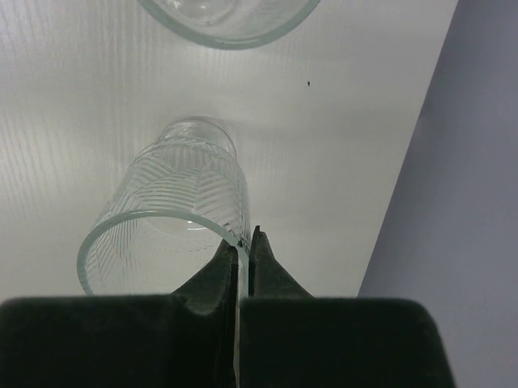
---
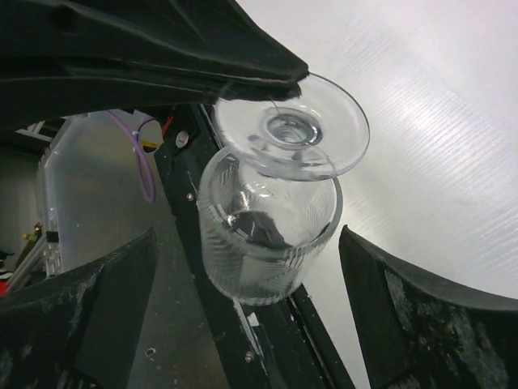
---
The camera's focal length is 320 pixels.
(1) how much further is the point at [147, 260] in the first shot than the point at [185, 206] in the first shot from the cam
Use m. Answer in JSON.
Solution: {"result_m": 0.05}
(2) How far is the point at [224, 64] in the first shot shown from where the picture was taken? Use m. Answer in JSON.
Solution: {"result_m": 0.20}
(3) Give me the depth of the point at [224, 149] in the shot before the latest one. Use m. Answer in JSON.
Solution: {"result_m": 0.22}
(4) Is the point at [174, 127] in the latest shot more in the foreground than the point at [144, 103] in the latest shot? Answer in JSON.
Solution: {"result": false}
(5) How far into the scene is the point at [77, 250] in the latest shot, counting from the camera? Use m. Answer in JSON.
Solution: {"result_m": 0.69}
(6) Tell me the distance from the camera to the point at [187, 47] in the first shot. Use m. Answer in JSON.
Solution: {"result_m": 0.19}
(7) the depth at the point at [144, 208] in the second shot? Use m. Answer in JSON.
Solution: {"result_m": 0.56}
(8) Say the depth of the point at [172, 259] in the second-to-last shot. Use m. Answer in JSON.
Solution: {"result_m": 0.18}
